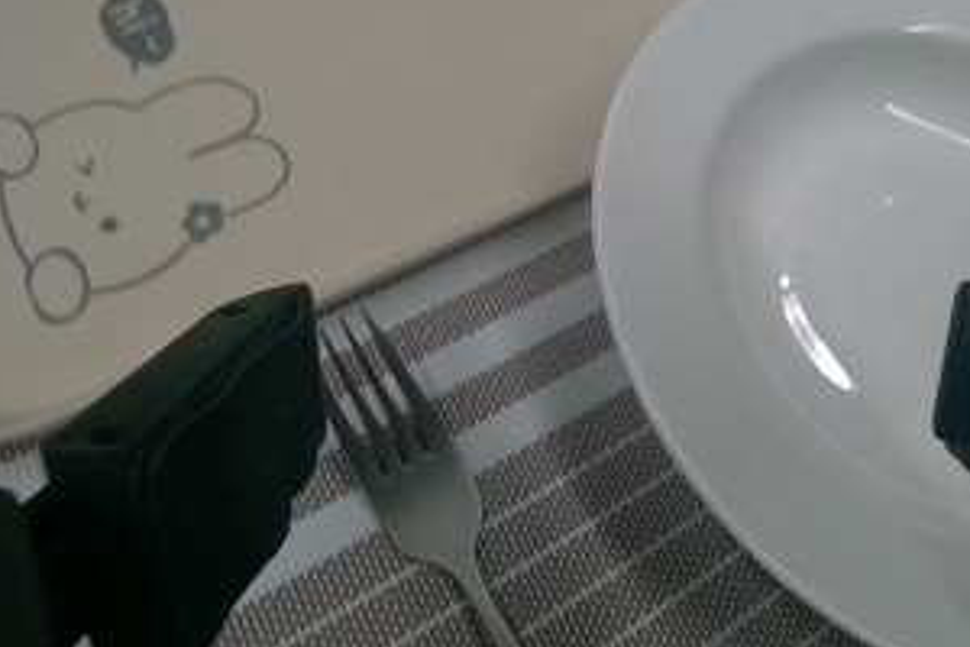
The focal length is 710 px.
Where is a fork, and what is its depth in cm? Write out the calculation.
Location: (409, 467)
Edge pixels: (376, 515), (466, 471)
Apparent size = √((466 - 376)² + (515 - 471)²) = 100 px
True size ≈ 2.3 cm
Depth = focal length · true size / apparent size = 710 · 2.3 / 100 = 16.3 cm
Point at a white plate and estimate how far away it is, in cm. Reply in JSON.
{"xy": [900, 127], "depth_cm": 22.9}
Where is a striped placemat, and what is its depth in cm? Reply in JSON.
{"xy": [622, 577], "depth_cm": 17.2}
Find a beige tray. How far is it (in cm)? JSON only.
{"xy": [244, 85], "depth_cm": 21.2}
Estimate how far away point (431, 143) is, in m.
0.213
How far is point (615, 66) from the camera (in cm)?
23.3
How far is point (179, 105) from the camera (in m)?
0.207
